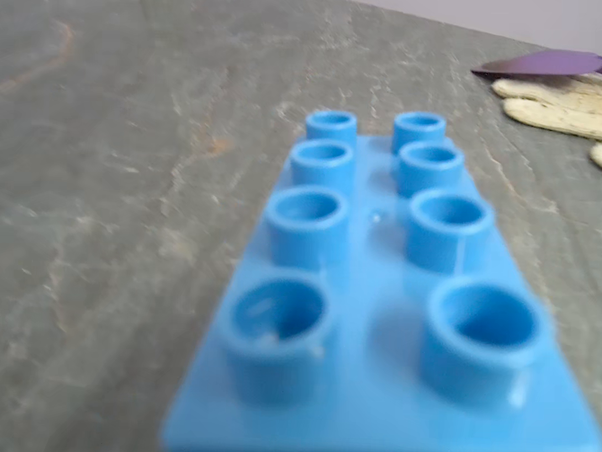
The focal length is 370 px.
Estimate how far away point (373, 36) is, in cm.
35.6
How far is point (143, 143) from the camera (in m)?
0.216
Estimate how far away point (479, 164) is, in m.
0.234
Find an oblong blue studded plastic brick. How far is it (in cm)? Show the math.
Position in the image: (329, 125)
Endpoints: (305, 121), (356, 131)
Apparent size = √((356 - 305)² + (131 - 121)²) = 52 px
True size ≈ 1.3 cm
Depth = focal length × true size / apparent size = 370 × 1.3 / 52 = 9.2 cm
